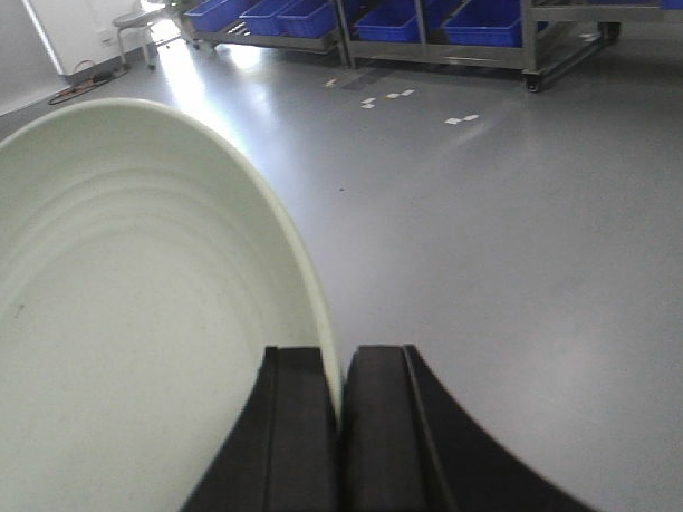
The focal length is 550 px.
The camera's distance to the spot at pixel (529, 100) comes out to 8 feet.
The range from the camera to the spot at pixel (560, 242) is 5 feet.
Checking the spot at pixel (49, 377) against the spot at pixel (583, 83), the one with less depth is the spot at pixel (49, 377).
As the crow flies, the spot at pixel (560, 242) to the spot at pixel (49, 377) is 5 feet.
